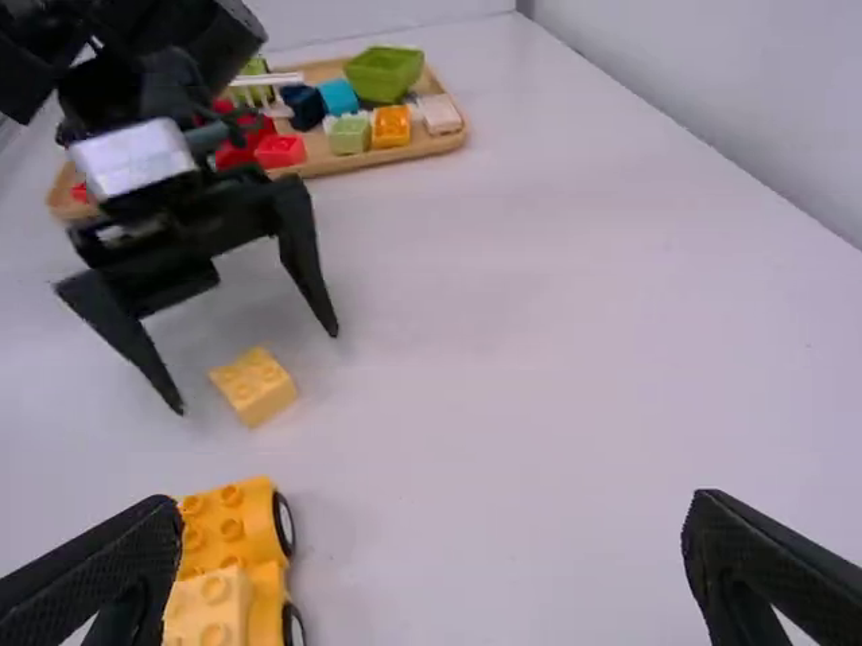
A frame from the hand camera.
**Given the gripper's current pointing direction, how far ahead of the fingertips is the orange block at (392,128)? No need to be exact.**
44 cm

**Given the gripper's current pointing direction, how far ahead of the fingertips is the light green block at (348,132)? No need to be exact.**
43 cm

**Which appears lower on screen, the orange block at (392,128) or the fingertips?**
the fingertips

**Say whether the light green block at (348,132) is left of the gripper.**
yes

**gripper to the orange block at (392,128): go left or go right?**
left

